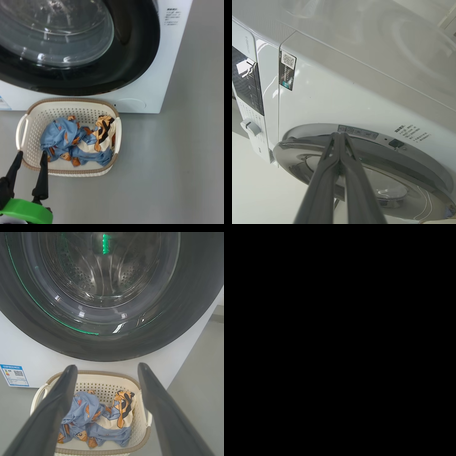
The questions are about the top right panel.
The dark control panel seen at (242, 80) sits 11.0in from the camera.
The distance between the lens and pixel (388, 199) is 18.9in.
Comparing the sticker seen at (287, 70) with the dial seen at (250, 126), the nearer to the camera is the sticker.
